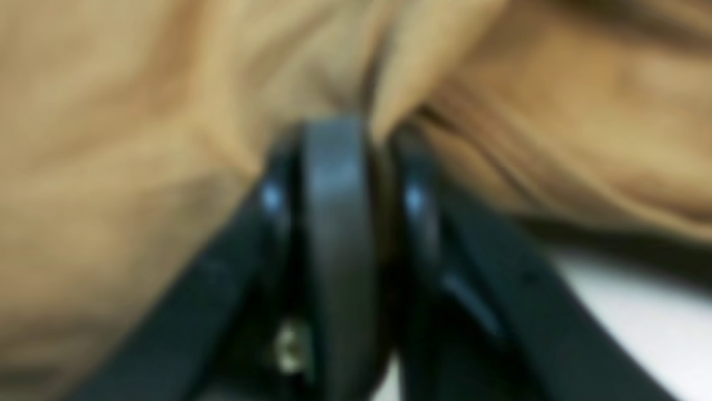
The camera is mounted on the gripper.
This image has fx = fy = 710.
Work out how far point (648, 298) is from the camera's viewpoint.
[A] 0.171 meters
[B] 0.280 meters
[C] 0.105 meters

A

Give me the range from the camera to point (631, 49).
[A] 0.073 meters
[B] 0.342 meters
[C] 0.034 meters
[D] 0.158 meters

D

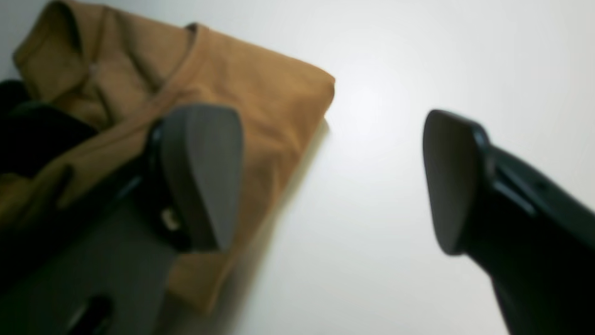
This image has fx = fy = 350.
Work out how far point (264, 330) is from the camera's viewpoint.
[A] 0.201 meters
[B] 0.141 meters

A

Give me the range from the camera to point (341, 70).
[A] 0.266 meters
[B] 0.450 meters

A

